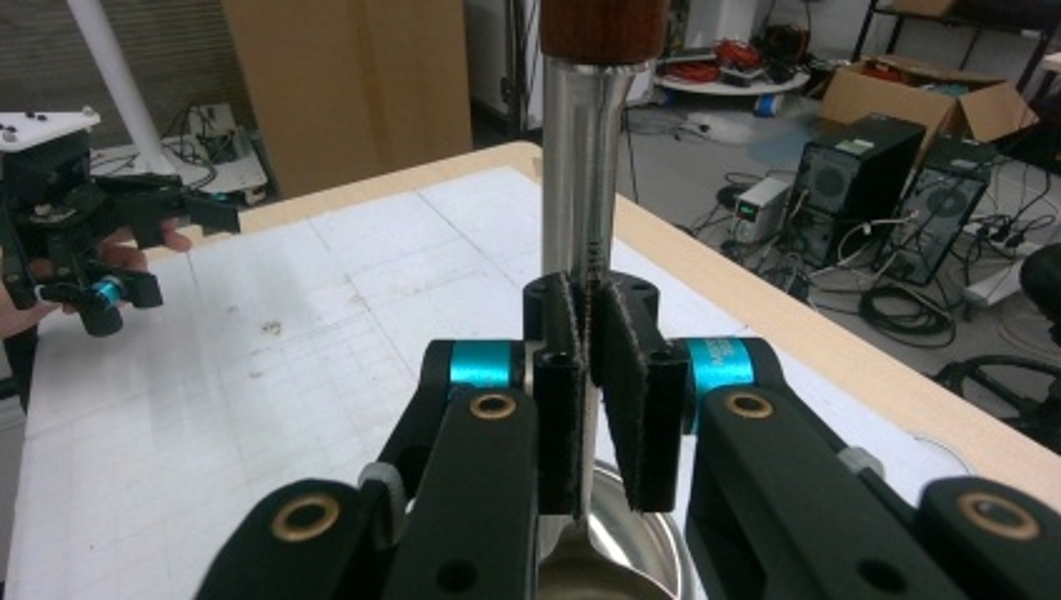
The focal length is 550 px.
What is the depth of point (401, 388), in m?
0.402
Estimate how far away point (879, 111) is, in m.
2.239
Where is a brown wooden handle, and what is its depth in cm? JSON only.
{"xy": [599, 28], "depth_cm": 8.7}
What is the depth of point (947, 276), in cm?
163.9
